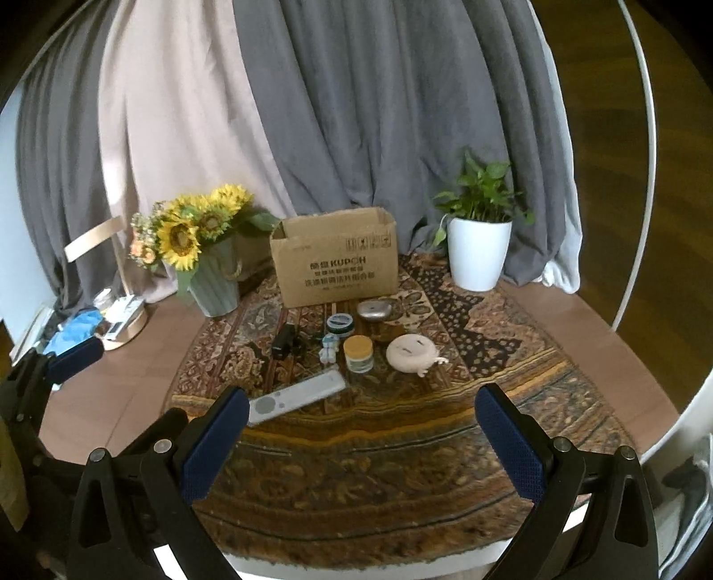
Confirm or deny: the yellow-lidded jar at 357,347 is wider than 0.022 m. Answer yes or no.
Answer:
yes
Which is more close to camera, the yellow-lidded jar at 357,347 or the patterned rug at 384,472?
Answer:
Going with the patterned rug.
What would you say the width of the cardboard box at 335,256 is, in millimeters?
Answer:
I'd estimate 226 mm.
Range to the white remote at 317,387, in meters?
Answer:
The camera is 0.351 m from the white remote at 317,387.
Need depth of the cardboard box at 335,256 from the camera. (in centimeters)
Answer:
Close to 49.1 cm.
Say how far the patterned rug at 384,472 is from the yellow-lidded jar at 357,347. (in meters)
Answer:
Around 0.175 m, point to point.
